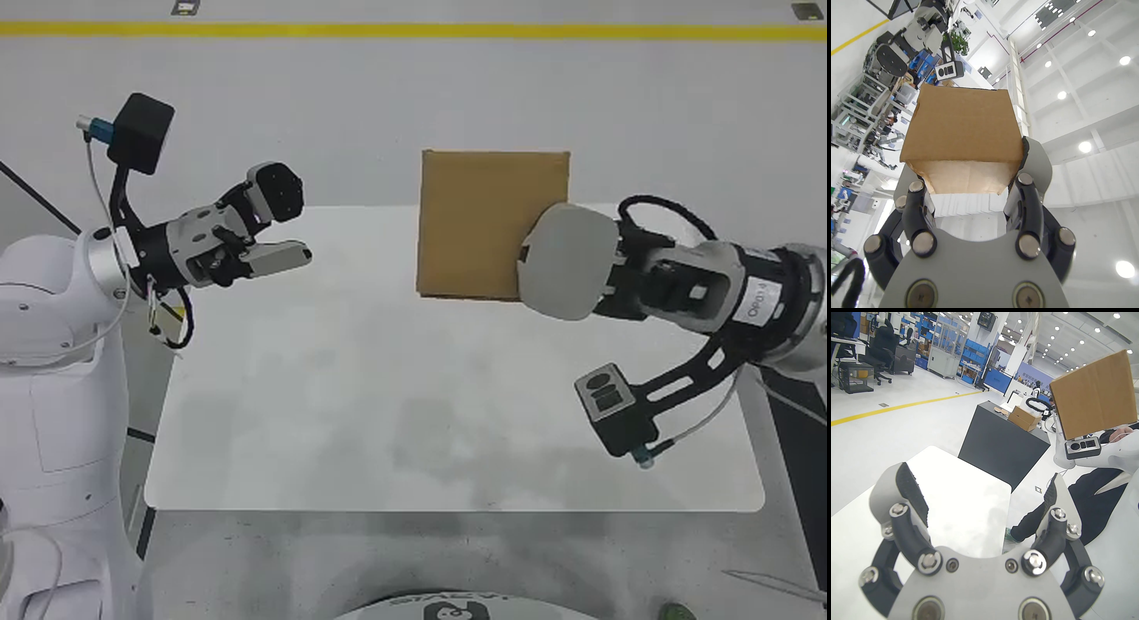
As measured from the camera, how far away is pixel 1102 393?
0.150m

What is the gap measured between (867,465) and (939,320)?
5.599 m

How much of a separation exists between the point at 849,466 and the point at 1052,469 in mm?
3251

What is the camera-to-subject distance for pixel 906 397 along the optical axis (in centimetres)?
279.2

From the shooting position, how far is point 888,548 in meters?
0.073

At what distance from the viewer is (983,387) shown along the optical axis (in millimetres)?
5919

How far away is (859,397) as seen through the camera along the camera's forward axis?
211.7 cm

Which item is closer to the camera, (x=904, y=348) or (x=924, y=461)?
(x=924, y=461)

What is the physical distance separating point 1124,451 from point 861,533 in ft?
2.789

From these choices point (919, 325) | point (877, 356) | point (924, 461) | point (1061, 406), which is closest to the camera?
point (1061, 406)

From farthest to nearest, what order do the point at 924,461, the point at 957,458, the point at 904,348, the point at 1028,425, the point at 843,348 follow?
1. the point at 904,348
2. the point at 843,348
3. the point at 1028,425
4. the point at 957,458
5. the point at 924,461

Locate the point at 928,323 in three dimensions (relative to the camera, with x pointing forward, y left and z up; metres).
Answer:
(5.018, 2.205, 5.514)

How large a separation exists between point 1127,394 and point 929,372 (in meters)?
6.381

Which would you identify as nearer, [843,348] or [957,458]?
[957,458]

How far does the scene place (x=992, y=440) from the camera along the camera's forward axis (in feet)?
4.285

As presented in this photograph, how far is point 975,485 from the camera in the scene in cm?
78.4

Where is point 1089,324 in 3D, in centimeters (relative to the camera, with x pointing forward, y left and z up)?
(413.8, -347.5, 468.6)

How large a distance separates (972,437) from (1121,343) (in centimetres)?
638.8

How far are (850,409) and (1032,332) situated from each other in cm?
751.4

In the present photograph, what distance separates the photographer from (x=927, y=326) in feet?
16.639

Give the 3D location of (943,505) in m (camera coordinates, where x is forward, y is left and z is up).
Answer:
(0.611, 0.185, -0.176)

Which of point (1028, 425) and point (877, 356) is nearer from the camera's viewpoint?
point (1028, 425)

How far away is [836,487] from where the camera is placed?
104.8 centimetres
